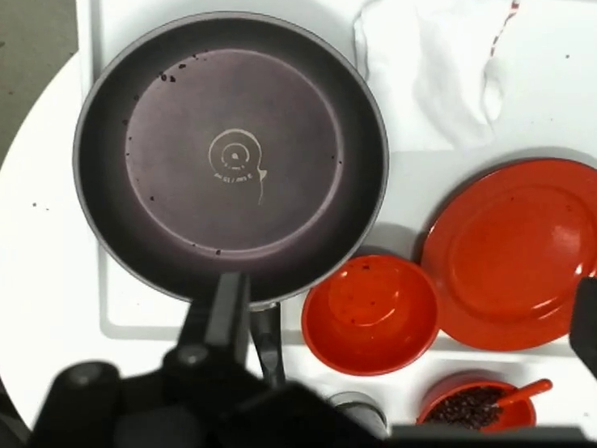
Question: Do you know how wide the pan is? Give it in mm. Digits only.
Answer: 308

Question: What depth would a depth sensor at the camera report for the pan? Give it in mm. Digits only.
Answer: 641

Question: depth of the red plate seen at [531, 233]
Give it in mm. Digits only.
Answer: 705

